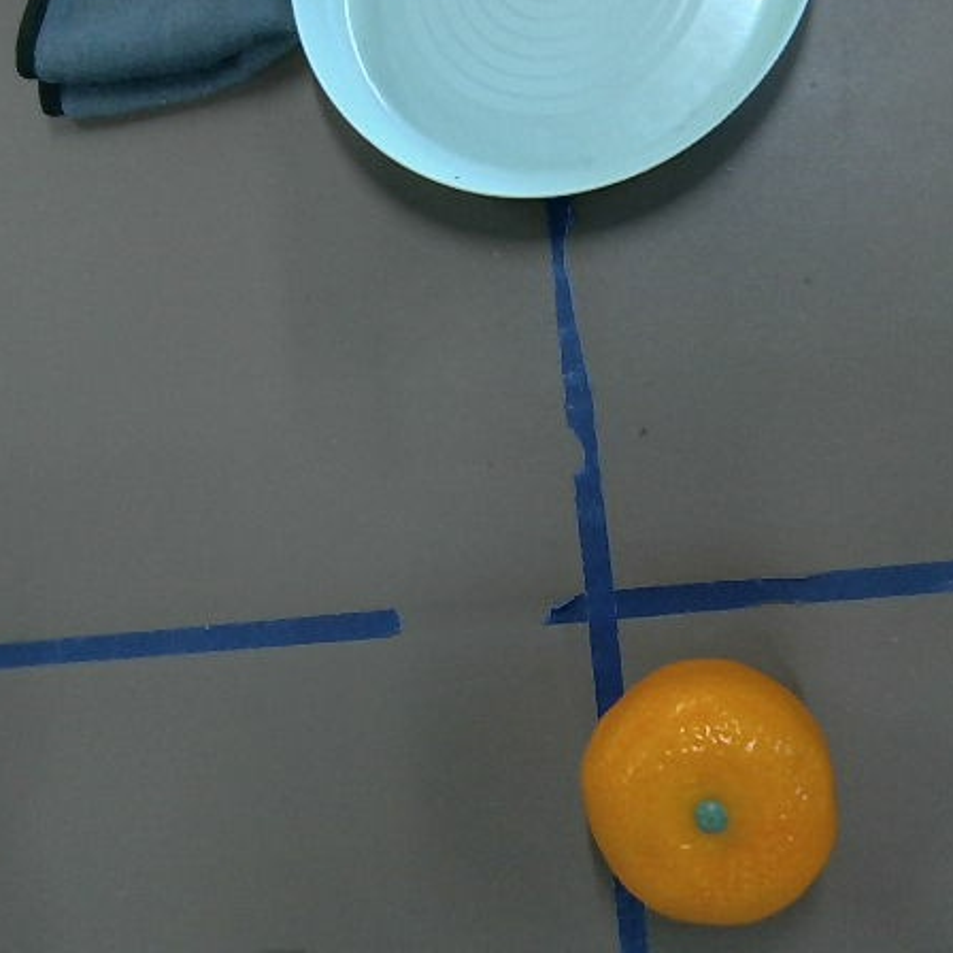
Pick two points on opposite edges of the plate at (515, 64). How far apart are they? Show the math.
True size ≈ 16.3 cm
Edge pixels: (311, 64), (771, 64)
Size in the image = 771 - 311 = 460 px
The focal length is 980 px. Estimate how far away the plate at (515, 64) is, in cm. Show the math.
Distance from the camera = focal length · true size / size in the image = 980 · 16.3 / 460 = 34.7 cm
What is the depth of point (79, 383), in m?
0.391
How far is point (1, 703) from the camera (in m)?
0.389
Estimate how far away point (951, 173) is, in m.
0.326
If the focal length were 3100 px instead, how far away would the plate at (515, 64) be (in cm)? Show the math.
Distance from the camera = focal length · true size / size in the image = 3100 · 16.3 / 460 = 109.8 cm
